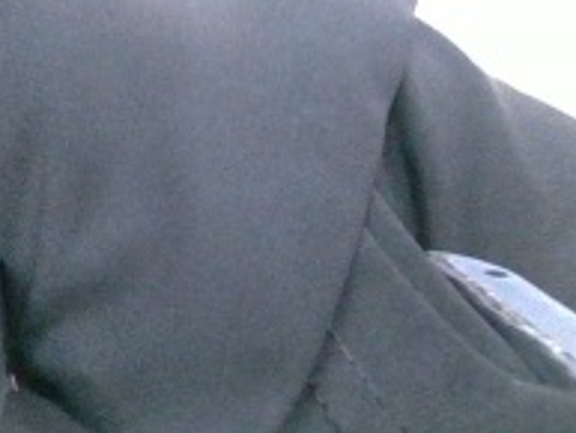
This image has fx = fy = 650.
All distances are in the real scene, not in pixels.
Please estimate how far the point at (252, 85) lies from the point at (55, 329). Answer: 5.3 cm.
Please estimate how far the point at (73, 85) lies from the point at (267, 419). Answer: 6.4 cm.
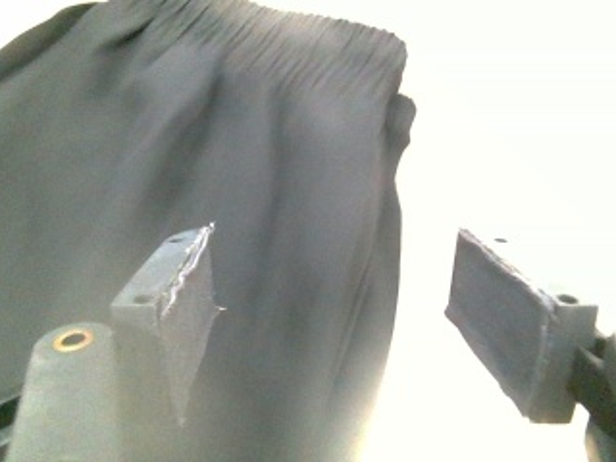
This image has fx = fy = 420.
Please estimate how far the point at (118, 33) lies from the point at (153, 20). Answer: 2.6 cm.
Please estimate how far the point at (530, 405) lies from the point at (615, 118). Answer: 22.2 cm.
